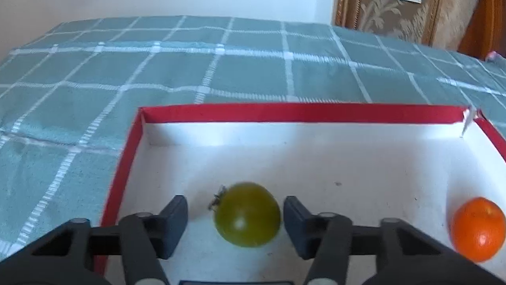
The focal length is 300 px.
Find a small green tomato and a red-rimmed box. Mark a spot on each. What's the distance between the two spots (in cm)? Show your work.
Small green tomato: at (247, 214), depth ~ 13.4 cm
Red-rimmed box: at (304, 109), depth ~ 22.0 cm
Gap across the image ~ 7.2 cm
Depth gap = 22.0 - 13.4 = 8.6 cm
Distance = sqrt(gap across the image**2 + depth gap**2) = sqrt(7.2**2 + 8.6**2) = 11.2 cm
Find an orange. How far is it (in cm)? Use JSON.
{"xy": [478, 230], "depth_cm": 12.9}
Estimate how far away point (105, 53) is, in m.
0.381
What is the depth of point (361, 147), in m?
0.226
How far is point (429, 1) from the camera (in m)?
0.705
